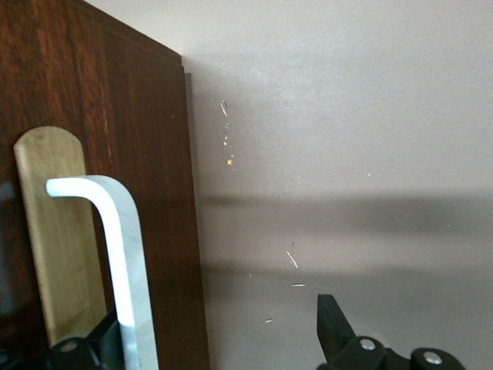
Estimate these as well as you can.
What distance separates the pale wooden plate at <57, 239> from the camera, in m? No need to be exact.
0.13 m
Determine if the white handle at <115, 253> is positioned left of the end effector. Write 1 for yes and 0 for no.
1
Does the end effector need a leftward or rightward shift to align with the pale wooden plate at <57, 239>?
left
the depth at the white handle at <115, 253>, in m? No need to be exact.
0.11 m
